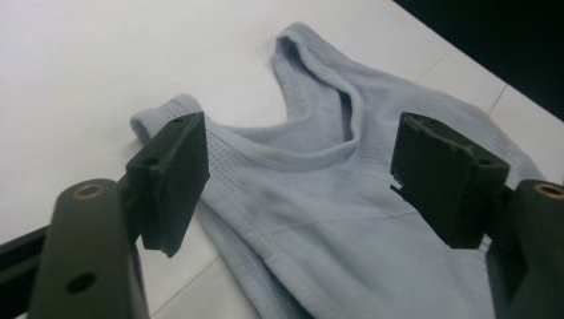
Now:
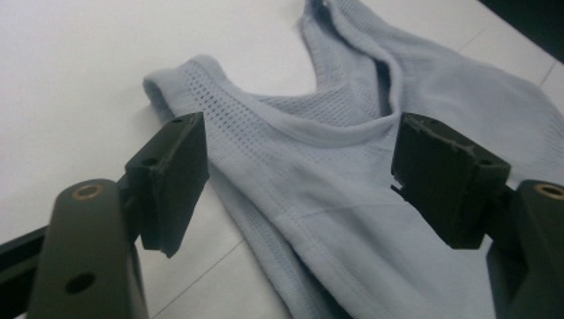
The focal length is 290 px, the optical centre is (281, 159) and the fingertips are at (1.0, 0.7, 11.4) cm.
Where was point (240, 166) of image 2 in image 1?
[215, 191]
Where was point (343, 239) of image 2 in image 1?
[307, 251]
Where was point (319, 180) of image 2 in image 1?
[286, 200]
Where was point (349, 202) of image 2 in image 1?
[312, 219]
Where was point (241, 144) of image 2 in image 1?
[217, 171]
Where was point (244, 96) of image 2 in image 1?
[219, 129]
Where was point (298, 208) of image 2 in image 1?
[267, 226]
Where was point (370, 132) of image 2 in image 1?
[334, 156]
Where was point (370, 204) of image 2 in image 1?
[331, 219]
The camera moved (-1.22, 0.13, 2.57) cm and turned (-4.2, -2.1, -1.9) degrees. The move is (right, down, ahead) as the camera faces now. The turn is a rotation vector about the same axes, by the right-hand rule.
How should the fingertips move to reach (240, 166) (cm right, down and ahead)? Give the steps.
Same point in image 1: (215, 191)
Lens distortion: small
Without the rotation = (215, 191) rotated by (4.2, 2.1, 1.9) degrees = (226, 167)
Shift in x = 226 - 240 = -14 px
Pixels from centre = 226 - 281 = -55 px
Depth = (focal length * move right - pixels from centre * move ahead) / shift = (290 * (-1.22) - (-55) * 2.57) / (-14) = (-353.8 - (-141.35)) / (-14) = -212.45 / (-14) = 15.2 cm
Right of the camera = (x - centre x) * depth / focal length = (240 - 281) * 15.2 / 290 = -2.1 cm
Down from the camera = (y - centre y) * depth / focal length = (166 - 159) * 15.2 / 290 = 0.4 cm
From the fingertips = (right, down, depth) - fingertips = (-2.1, 0.4, 15.2) - (1.0, 0.7, 11.4) = (-3.1, -0.3, 3.8) cm
Between the fingers? no
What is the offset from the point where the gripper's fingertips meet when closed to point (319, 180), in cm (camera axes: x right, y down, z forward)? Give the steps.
Same point in image 1: (286, 200)
Lens distortion: small
Without the rotation = (286, 200) rotated by (4.2, 2.1, 1.9) degrees = (296, 179)
Shift in x = 296 - 319 = -23 px
Pixels from centre = 296 - 281 = 15 px
Depth = (focal length * move right - pixels from centre * move ahead) / shift = (290 * (-1.22) - 15 * 2.57) / (-23) = (-353.8 - 38.55) / (-23) = -392.35 / (-23) = 17.1 cm
Right of the camera = (x - centre x) * depth / focal length = (319 - 281) * 17.1 / 290 = 2.2 cm
Down from the camera = (y - centre y) * depth / focal length = (180 - 159) * 17.1 / 290 = 1.2 cm
From the fingertips = (right, down, depth) - fingertips = (2.2, 1.2, 17.1) - (1.0, 0.7, 11.4) = (1.2, 0.5, 5.7) cm
Between the fingers? no
